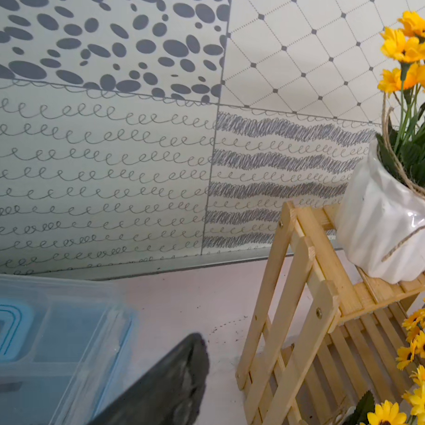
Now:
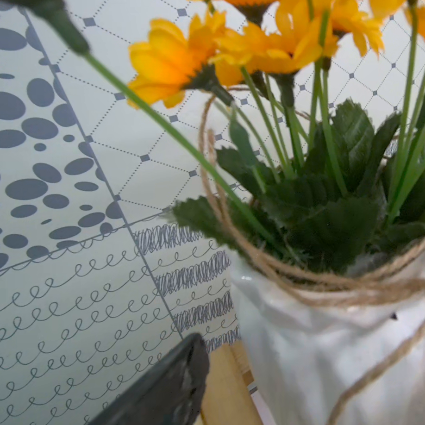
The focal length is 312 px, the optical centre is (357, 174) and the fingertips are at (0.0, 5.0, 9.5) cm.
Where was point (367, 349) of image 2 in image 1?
[422, 222]
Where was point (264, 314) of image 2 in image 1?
[385, 192]
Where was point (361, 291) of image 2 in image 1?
out of view
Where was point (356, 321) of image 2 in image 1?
out of view
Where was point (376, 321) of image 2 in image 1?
out of view
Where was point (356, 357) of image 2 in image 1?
[417, 224]
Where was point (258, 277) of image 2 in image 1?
[393, 178]
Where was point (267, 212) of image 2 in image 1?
[401, 153]
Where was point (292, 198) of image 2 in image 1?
[411, 152]
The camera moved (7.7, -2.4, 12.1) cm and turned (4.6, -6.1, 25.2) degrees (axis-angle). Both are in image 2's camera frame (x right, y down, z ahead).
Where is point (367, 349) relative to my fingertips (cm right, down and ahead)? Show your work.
In image 1: (422, 222)
Lens distortion: small
With the camera's turn undone = (422, 222) rotated by (-4.6, 6.1, -25.2) degrees = (478, 208)
Parallax in y = 208 − 349 = -141 px
Pixels from centre = 208 − 174 = 34 px
Depth = (focal length × move down − pixels from centre × move ahead) ÷ parallax = (312 × (-2.4) − 34 × 12.1) ÷ (-141) = (-748.8 − 411.4) ÷ (-141) = -1160.2 ÷ (-141) = 8.2 cm
Right of the camera ≈ 0.3 cm
Down from the camera ≈ 4.4 cm
From the fingertips = (right, down, depth) − fingertips = (0.3, 4.4, 8.2) − (0.0, 5.0, 9.5) = (0.3, -0.6, -1.3) cm
Between the fingers? maybe
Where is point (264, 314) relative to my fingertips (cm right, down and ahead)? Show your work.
In image 1: (385, 192)
Lens distortion: small
With the camera's turn undone = (385, 192) rotated by (-4.6, 6.1, -25.2) degrees = (429, 196)
Parallax in x = 429 − 264 = 165 px
Pixels from centre = 429 − 357 = 72 px
Depth = (focal length × move right − pixels from centre × move ahead) ÷ parallax = (312 × 7.7 − 72 × 12.1) ÷ 165 = (2402.4 − 871.2) ÷ 165 = 1531.2 ÷ 165 = 9.3 cm
Right of the camera ≈ -2.8 cm
Down from the camera ≈ 3.9 cm
From the fingertips = (right, down, depth) − fingertips = (-2.8, 3.9, 9.3) − (0.0, 5.0, 9.5) = (-2.8, -1.1, -0.2) cm
Between the fingers? maybe
